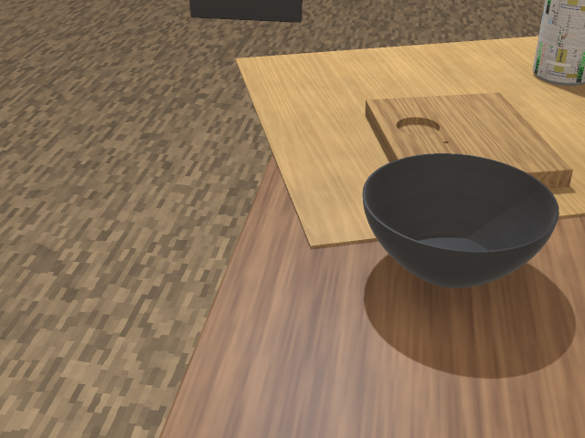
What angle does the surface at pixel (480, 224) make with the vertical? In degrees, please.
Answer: Roughly 43 deg.
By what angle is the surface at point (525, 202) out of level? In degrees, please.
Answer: Roughly 66 deg.
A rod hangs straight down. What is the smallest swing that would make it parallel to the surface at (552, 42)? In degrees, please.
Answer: Roughly 0 deg.
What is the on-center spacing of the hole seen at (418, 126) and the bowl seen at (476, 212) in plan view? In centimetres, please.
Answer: Roughly 19.1 centimeters.
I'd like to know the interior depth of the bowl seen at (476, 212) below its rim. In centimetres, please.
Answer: Roughly 5.1 centimeters.
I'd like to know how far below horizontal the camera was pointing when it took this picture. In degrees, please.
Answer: Roughly 32 deg.
